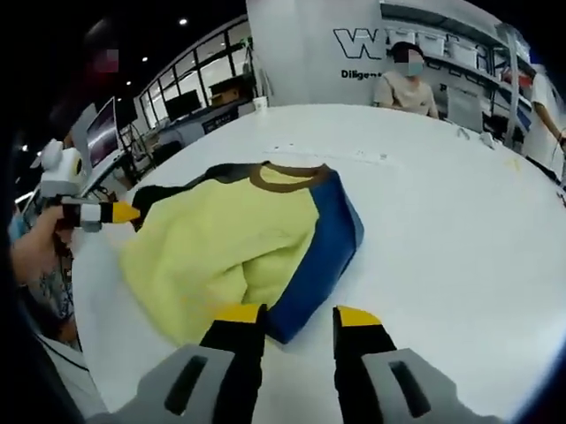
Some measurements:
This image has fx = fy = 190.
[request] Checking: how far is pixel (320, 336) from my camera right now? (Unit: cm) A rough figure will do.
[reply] 12
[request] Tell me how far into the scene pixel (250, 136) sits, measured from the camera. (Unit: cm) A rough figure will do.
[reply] 52
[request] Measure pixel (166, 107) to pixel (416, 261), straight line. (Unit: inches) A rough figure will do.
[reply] 119
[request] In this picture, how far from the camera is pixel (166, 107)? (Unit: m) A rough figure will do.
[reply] 1.82
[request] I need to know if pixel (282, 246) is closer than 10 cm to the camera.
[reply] No.
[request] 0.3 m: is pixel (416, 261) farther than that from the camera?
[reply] No.
